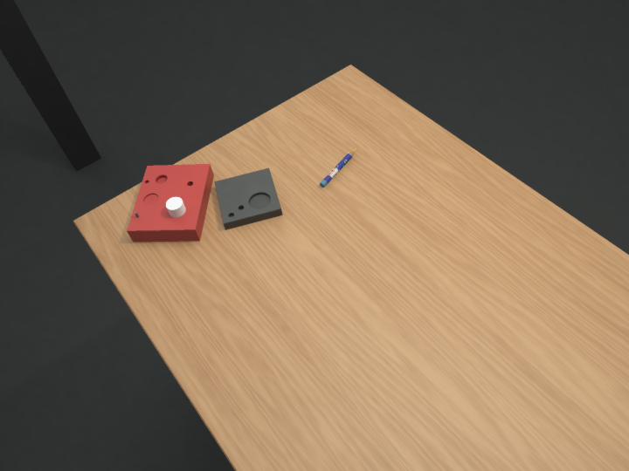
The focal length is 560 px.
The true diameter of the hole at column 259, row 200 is 3.8 cm.
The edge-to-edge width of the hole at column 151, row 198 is 2.6 cm.
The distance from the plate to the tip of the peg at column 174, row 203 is 2.0 cm.
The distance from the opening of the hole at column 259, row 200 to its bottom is 0.6 cm.
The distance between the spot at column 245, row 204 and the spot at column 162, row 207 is 14.0 cm.
